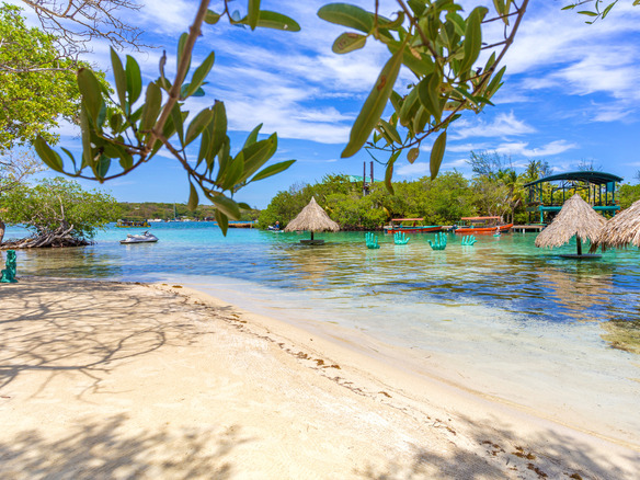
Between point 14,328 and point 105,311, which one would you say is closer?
point 14,328

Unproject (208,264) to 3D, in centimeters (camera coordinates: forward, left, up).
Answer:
(1641, 443, -100)

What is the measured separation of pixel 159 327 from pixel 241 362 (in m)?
1.93

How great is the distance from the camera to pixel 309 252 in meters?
20.2

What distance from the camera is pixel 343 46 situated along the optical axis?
78 centimetres

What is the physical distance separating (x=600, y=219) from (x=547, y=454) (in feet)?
41.9

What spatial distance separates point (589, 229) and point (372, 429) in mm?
12692

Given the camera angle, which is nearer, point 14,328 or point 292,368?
point 292,368

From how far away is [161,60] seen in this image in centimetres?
66

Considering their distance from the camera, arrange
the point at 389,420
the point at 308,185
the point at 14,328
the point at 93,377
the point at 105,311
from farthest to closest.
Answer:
1. the point at 308,185
2. the point at 105,311
3. the point at 14,328
4. the point at 93,377
5. the point at 389,420

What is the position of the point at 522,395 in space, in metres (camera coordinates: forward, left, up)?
(3.64, -1.98, -1.52)

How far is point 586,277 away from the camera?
33.1 feet

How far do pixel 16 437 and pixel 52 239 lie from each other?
26.7 metres

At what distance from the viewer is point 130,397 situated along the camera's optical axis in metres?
3.14

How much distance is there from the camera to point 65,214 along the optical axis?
25.3 m

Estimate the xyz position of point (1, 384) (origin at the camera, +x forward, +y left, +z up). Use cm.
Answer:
(330, 245, -112)

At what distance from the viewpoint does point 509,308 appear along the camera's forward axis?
7.06 metres

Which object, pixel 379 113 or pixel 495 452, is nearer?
pixel 379 113

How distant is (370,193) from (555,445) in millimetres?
42048

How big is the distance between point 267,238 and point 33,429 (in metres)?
35.0

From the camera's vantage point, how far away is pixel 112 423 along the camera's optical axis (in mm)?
2740

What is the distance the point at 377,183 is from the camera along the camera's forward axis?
44889 millimetres

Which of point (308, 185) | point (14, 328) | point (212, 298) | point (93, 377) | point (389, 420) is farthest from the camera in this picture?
point (308, 185)
